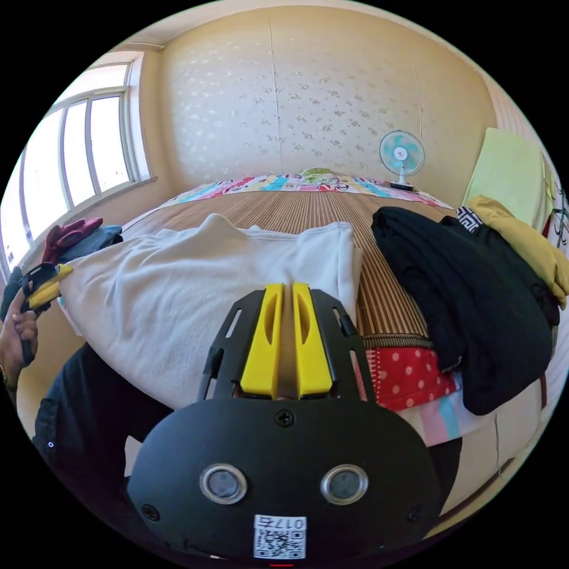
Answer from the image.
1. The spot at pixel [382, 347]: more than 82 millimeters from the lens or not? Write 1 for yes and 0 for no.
1
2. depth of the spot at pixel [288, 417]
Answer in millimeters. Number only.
47
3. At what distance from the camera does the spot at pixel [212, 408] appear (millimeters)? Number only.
46
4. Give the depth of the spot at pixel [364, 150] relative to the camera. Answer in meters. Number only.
1.069
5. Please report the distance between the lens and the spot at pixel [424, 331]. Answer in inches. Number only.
5.8
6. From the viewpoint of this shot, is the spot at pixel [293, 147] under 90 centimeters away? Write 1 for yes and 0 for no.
0
